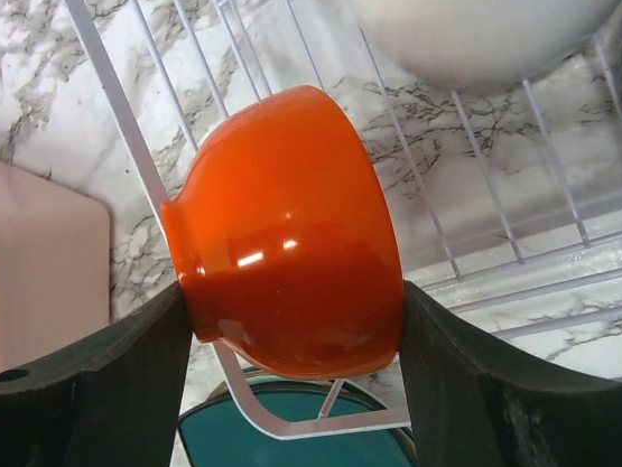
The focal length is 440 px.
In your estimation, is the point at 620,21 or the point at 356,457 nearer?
the point at 620,21

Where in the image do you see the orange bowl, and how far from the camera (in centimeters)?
[285, 231], 11.9 centimeters

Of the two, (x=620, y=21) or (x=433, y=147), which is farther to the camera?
(x=433, y=147)

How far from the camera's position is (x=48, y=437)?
0.202 feet

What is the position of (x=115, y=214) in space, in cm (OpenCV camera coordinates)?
(-16.2, -1.6, 36.7)

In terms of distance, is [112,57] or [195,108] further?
[112,57]

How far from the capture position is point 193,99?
30.4 centimetres

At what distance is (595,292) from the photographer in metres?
0.22

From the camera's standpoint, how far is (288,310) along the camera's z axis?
123 mm

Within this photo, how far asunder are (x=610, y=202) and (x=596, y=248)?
24mm

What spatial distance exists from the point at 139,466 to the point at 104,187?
31.7 centimetres

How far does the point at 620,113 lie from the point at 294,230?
17.6 centimetres

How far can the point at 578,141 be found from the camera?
0.690 ft

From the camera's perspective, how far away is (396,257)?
123mm

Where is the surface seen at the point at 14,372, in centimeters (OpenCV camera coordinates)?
(-5.3, 2.5, 7.9)

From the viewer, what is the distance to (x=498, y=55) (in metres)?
0.15

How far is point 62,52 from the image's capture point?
0.35 metres

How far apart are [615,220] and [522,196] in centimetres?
4.4
